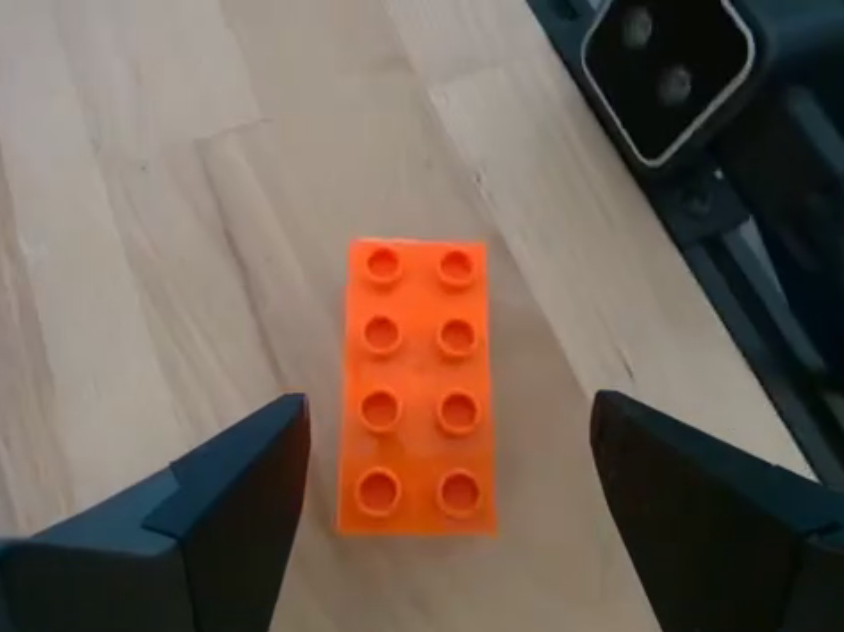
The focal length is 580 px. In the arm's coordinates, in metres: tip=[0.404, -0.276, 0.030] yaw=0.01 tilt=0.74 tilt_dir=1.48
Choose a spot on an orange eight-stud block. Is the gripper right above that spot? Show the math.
Orange eight-stud block: pixel (420, 386)
Going straight down, the gripper lands at: (443, 437)
Error right in the image ≈ -0.005 m
Error up in the image ≈ 0.010 m
Image right, in the arm's axes = (cos(yaw), sin(yaw)) = (cos(0.01), sin(0.01)) = (1.000, 0.010)
Image up, in the arm's axes = (-sin(yaw), cos(yaw)) = (-0.010, 1.000)
Move = error right * image right + error up * image up = -0.005 * (1.000, 0.010) + 0.010 * (-0.010, 1.000) = (-0.005, 0.010) m
Target = tip + move = (0.404, -0.276) + (-0.005, 0.010) = (0.399, -0.266) m
Distance to move = sqrt((-0.005)^2 + 0.010^2) = 0.011 m
Lined up (within 0.02 m)? 0.011 < 0.02, so yes
